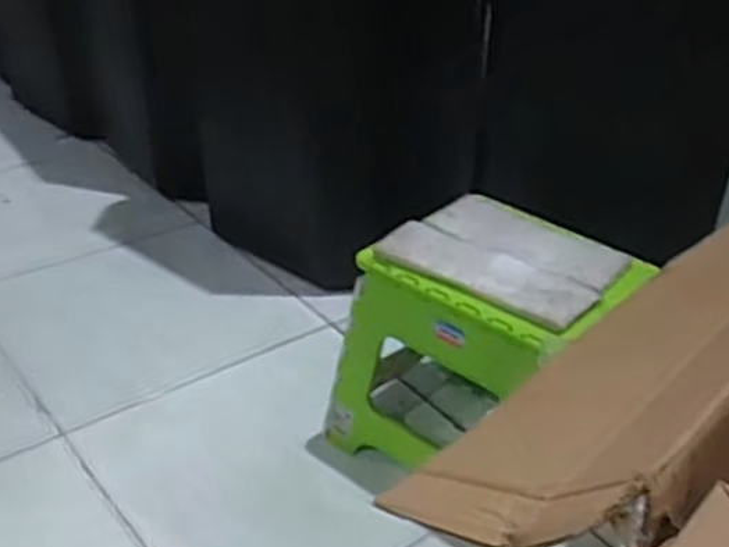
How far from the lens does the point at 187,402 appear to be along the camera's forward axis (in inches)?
42.06

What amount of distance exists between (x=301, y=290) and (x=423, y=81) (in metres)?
0.374

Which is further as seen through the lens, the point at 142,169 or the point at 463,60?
the point at 142,169

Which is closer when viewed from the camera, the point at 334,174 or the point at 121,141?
the point at 334,174

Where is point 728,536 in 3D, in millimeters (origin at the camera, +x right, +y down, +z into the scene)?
(187, 135, 404)

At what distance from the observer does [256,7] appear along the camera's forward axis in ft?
4.091

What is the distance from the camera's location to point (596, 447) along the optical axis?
1.613ft

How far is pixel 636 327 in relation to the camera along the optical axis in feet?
2.126

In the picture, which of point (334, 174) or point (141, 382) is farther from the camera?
point (334, 174)

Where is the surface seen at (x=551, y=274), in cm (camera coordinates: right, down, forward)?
(19.4, 0.2, 84.8)

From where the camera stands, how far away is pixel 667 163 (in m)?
1.087

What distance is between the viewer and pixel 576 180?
1278 mm

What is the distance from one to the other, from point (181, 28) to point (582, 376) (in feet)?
3.171

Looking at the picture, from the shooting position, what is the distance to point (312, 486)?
94.7 cm

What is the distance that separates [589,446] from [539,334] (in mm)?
281

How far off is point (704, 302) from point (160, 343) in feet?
2.495

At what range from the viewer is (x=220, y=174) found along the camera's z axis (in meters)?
1.405

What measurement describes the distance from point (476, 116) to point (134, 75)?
63.5 cm

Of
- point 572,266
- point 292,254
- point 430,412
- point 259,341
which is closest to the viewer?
point 572,266

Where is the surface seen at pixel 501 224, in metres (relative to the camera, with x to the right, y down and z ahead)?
(0.157, -0.054, 0.942)

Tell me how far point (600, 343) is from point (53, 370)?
0.748 metres

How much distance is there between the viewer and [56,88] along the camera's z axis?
175.8cm

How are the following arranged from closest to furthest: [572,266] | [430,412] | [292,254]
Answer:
[572,266] < [430,412] < [292,254]
